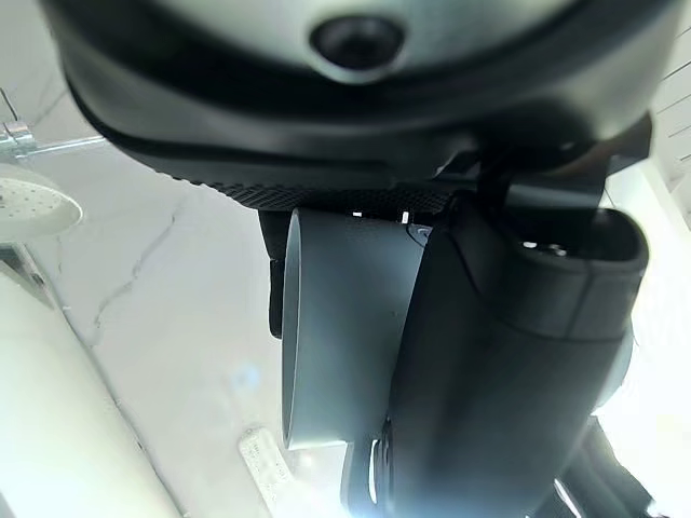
Question: depth of point (326, 270)
1: 7 centimetres
2: 10 centimetres
Answer: 2

Question: What's the z-distance of point (474, 236) from the camera?
1: 6 centimetres
2: 3 centimetres
Answer: 1

Question: I want to know how far point (607, 218) is from the camera.
1: 11 centimetres
2: 3 centimetres
3: 6 centimetres
Answer: 3

Question: Depth of point (492, 354) from the viewer?
1: 6 centimetres
2: 4 centimetres
3: 10 centimetres
Answer: 1

Question: Work out how far point (495, 450) is from the camera's viewpoint.
1: 1 centimetre
2: 3 centimetres
3: 7 centimetres
4: 2 centimetres
Answer: 3

Question: I need to know: is point (489, 409) over 10 centimetres from the camera?
1: No
2: Yes
Answer: 1

Question: Tell me the distance between the camera and point (450, 259).
1: 14 centimetres
2: 7 centimetres
Answer: 2

Question: Taking depth into account, what's the distance between point (474, 236) and point (495, 450)?
1: 5 centimetres
2: 2 centimetres
Answer: 1

